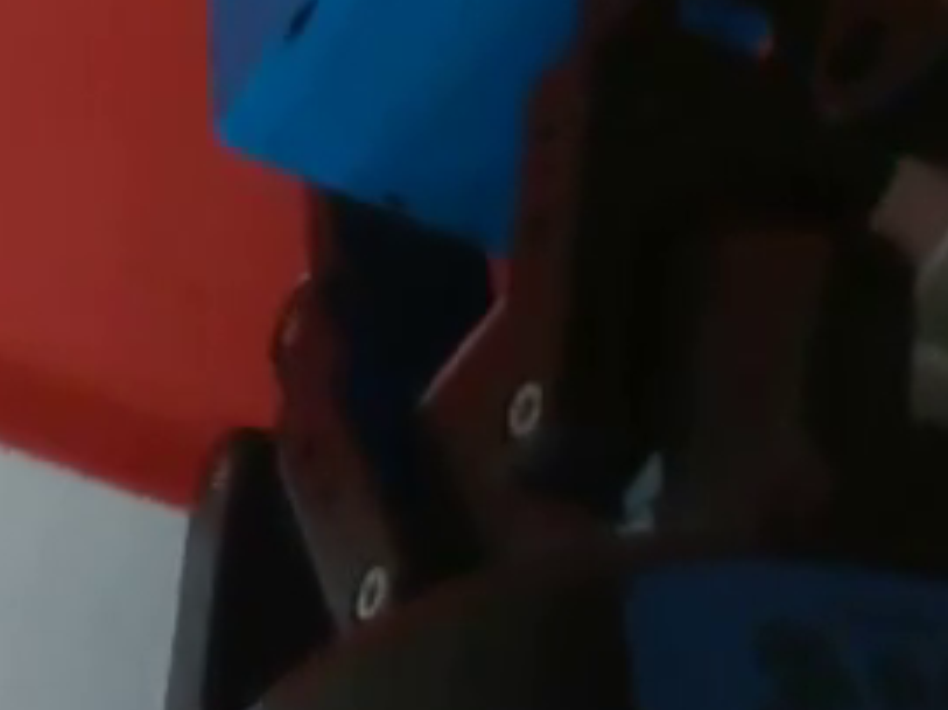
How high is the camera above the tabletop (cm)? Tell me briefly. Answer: It's 30.6 centimeters up.
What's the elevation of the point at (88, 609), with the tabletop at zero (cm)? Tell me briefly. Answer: Its height is 0.0 centimeters.
